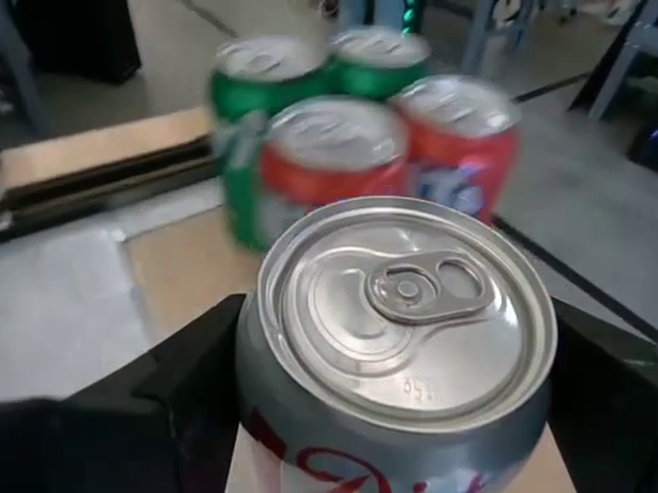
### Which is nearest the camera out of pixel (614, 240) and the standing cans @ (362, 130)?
The closer one is the standing cans @ (362, 130).

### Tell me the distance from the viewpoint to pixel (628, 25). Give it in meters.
Depth: 2.398 meters.

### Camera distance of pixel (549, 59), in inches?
Around 128.1 inches.

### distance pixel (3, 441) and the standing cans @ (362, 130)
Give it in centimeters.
Roughly 16.7 centimeters.

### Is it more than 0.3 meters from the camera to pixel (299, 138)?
No

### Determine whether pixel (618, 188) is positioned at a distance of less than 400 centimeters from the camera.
Yes

